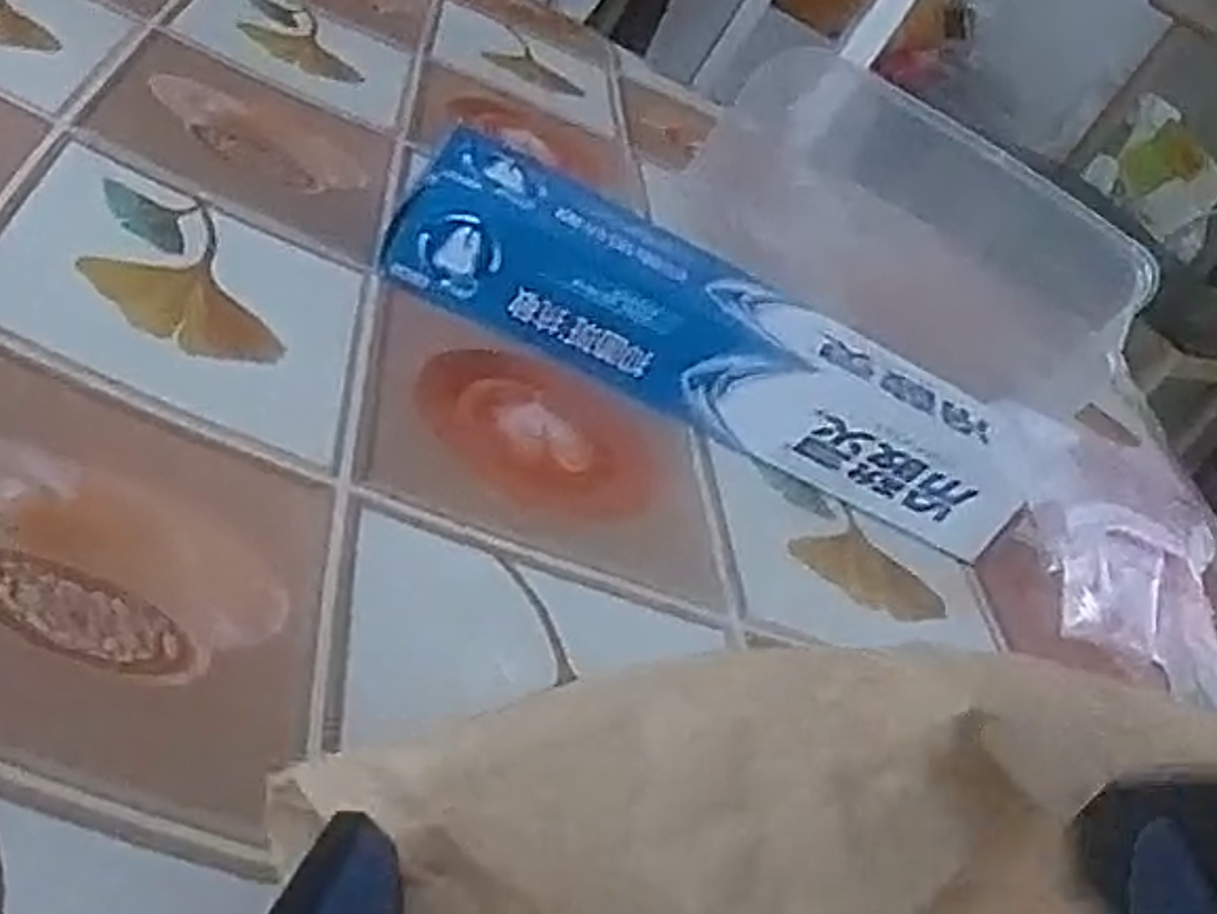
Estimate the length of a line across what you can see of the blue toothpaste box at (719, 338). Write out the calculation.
Real span ≈ 4.6 cm
Edges: (680, 418), (750, 277)
Span in the image = √((750 − 680)² + (418 − 277)²) = 157 px
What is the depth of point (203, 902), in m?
0.172
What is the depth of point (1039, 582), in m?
0.433
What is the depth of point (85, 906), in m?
0.158
